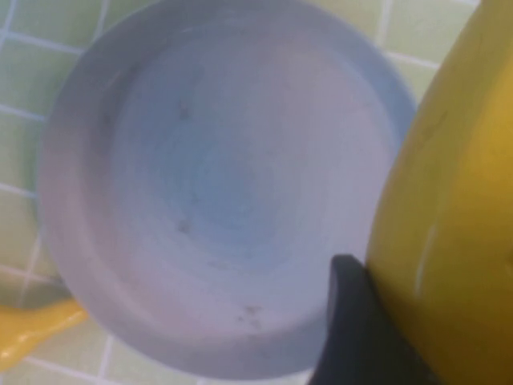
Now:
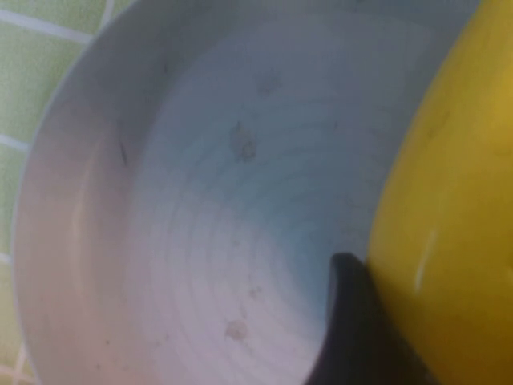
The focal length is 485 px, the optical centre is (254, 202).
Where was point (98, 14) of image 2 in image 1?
[91, 35]
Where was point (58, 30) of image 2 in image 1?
[64, 44]
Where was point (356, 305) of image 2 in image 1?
on the gripper
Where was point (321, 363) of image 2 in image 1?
on the gripper
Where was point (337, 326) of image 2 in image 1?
on the gripper
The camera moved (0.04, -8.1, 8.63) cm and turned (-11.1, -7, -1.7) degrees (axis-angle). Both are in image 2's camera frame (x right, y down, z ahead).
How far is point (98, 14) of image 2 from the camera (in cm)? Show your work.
Same point in image 1: (91, 35)
Lens distortion: small
With the camera's turn undone = (91, 35) rotated by (11.1, 7, 1.7) degrees = (150, -76)
Parallax in y = -76 - 14 = -90 px
Pixels from centre = -76 - 202 = -278 px
Depth = (focal length * move down - pixels from centre * move ahead) / parallax = (485 * (-8.1) - (-278) * 8.63) / (-90) = (-3928.5 - (-2399.14)) / (-90) = -1529.36 / (-90) = 17.0 cm
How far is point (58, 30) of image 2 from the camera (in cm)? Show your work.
Same point in image 1: (64, 44)
Lens distortion: small
With the camera's turn undone = (64, 44) rotated by (11.1, 7, 1.7) degrees = (123, -64)
Parallax in y = -64 - 30 = -94 px
Pixels from centre = -64 - 202 = -266 px
Depth = (focal length * move down - pixels from centre * move ahead) / parallax = (485 * (-8.1) - (-266) * 8.63) / (-94) = (-3928.5 - (-2295.58)) / (-94) = -1632.92 / (-94) = 17.4 cm
